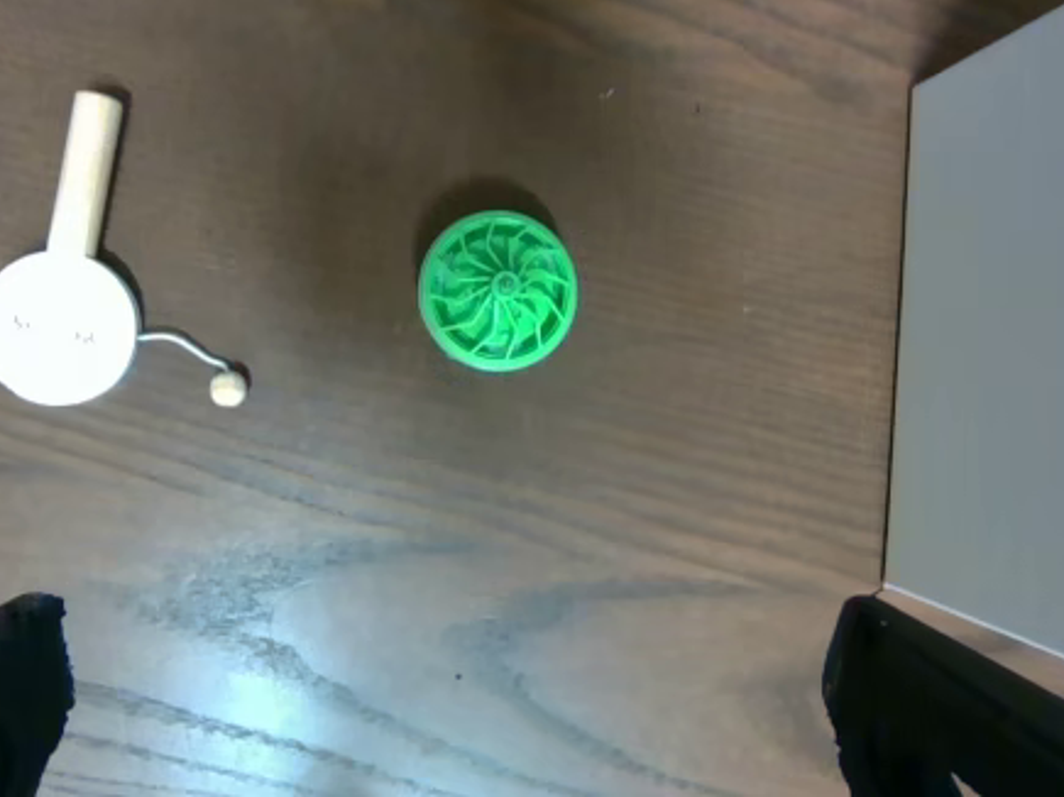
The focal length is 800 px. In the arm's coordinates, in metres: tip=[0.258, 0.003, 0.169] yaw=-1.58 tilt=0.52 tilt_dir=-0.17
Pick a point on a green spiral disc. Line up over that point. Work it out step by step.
Green spiral disc: pixel (497, 275)
Where the gripper would land: (383, 486)
Offset right in the picture ≈ 0.034 m
Offset up in the picture ≈ 0.069 m
Picture right, in the arm's axes = (cos(yaw), sin(yaw)) = (cos(-1.58), sin(-1.58)) = (-0.009, -1.000)
Picture up, in the arm's axes = (-sin(yaw), cos(yaw)) = (1.000, -0.009)
Move = offset right * picture right + offset up * picture up = 0.034 * (-0.009, -1.000) + 0.069 * (1.000, -0.009) = (0.069, -0.035) m
Target = tip + move = (0.258, 0.003) + (0.069, -0.035) = (0.327, -0.032) m
Distance to move = sqrt(0.069^2 + (-0.035)^2) = 0.077 m
Lined up to begin with (within 0.02 m)? 0.077 >= 0.02, so no
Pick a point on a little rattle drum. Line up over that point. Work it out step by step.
Little rattle drum: pixel (57, 316)
Where the gripper would land: (383, 486)
Offset right in the picture ≈ -0.108 m
Offset up in the picture ≈ 0.056 m
Picture right, in the arm's axes = (cos(yaw), sin(yaw)) = (cos(-1.58), sin(-1.58)) = (-0.009, -1.000)
Picture up, in the arm's axes = (-sin(yaw), cos(yaw)) = (1.000, -0.009)
Move = offset right * picture right + offset up * picture up = -0.108 * (-0.009, -1.000) + 0.056 * (1.000, -0.009) = (0.057, 0.107) m
Target = tip + move = (0.258, 0.003) + (0.057, 0.107) = (0.315, 0.110) m
Distance to move = sqrt(0.057^2 + 0.107^2) = 0.121 m
Lined up to begin with (within 0.02 m)? 0.121 >= 0.02, so no
